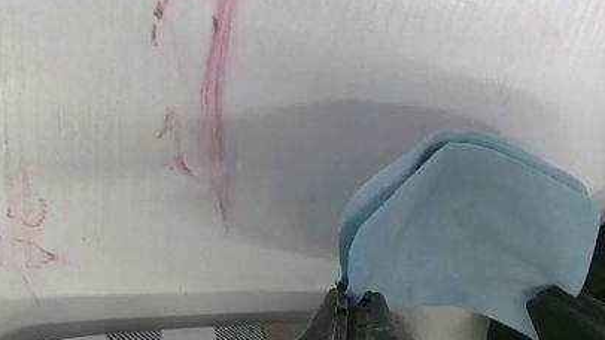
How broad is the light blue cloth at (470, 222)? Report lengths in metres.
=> 0.052
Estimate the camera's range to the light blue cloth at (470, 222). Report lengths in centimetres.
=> 17.3
